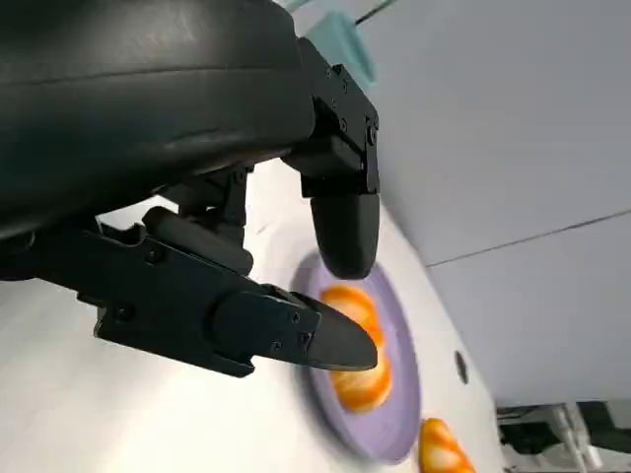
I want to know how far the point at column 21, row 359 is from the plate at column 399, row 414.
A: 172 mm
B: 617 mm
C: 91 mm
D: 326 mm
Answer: D: 326 mm
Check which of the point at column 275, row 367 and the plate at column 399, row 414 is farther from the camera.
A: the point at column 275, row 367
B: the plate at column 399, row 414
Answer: B: the plate at column 399, row 414
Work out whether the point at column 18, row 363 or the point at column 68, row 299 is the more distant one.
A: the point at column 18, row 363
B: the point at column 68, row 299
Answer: B: the point at column 68, row 299
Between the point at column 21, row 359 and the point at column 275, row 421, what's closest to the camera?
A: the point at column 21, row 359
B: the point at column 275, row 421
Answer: A: the point at column 21, row 359
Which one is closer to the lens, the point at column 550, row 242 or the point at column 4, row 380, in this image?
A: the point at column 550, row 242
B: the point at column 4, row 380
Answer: B: the point at column 4, row 380
